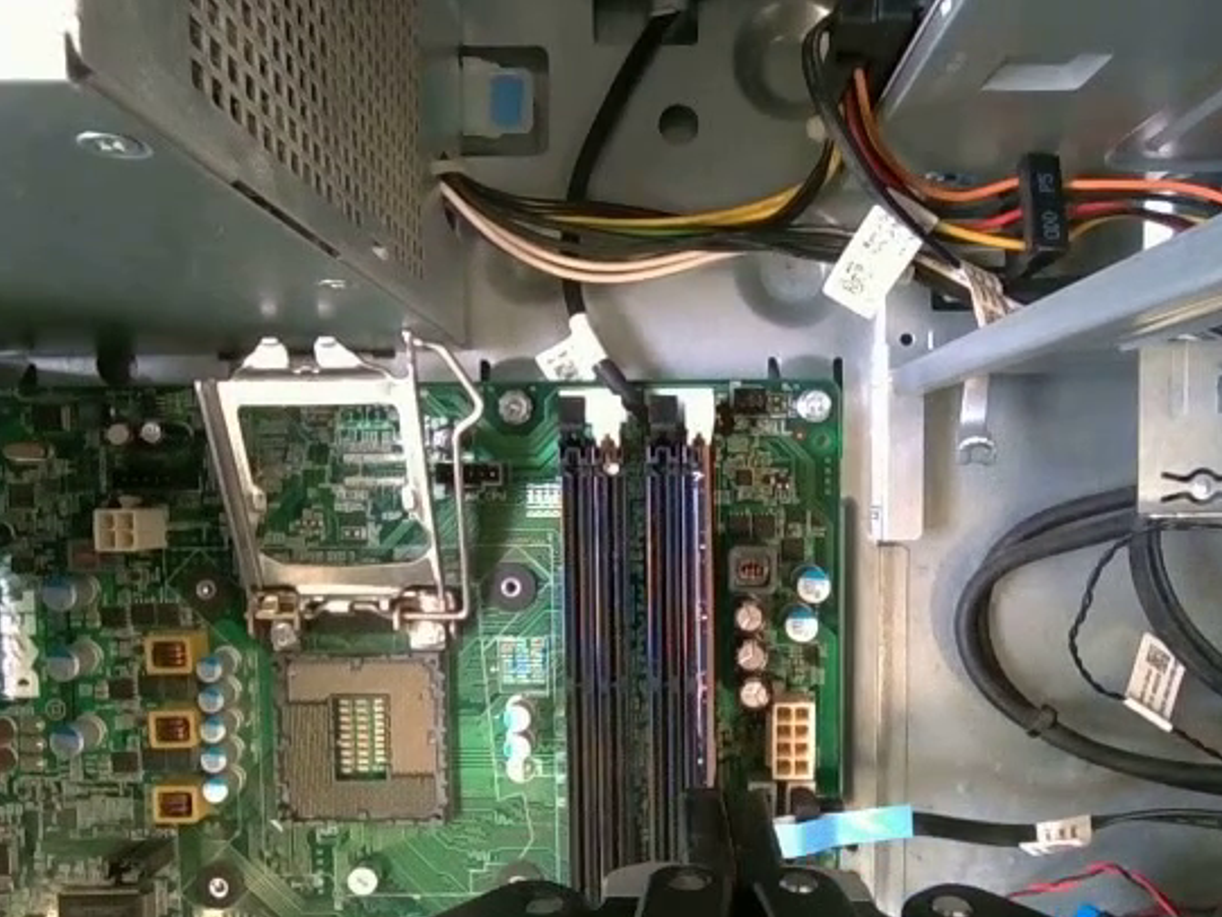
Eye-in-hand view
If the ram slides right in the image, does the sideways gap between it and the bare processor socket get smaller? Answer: no
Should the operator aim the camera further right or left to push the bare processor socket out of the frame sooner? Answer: right
